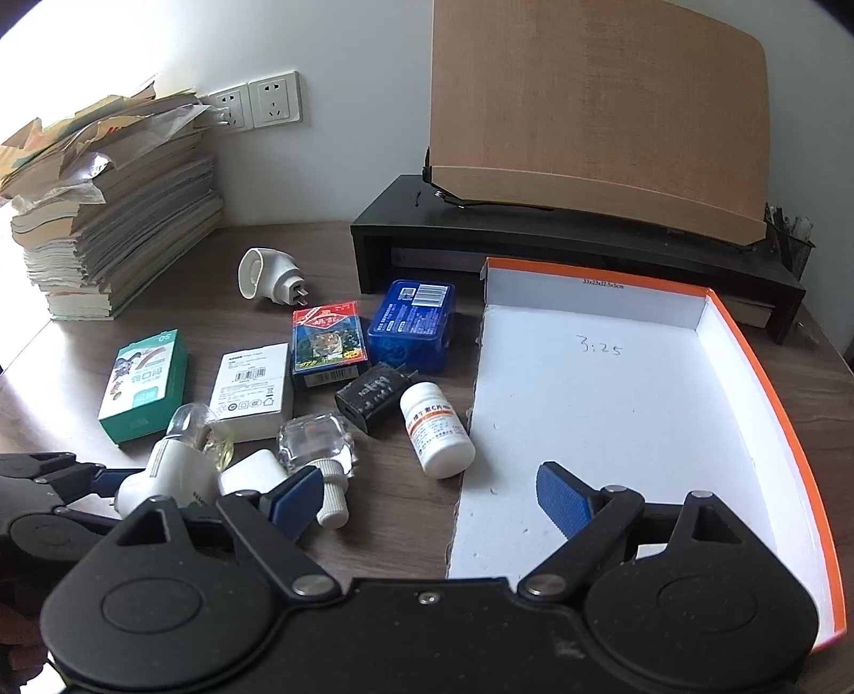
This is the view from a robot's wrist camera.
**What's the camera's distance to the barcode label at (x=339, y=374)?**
Approx. 29.7 cm

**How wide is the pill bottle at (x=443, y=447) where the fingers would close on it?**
Approx. 3.1 cm

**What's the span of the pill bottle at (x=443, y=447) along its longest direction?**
Approx. 6.2 cm

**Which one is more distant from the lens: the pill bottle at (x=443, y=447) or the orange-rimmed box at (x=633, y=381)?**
The orange-rimmed box

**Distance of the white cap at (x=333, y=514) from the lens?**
Approx. 19.6 cm

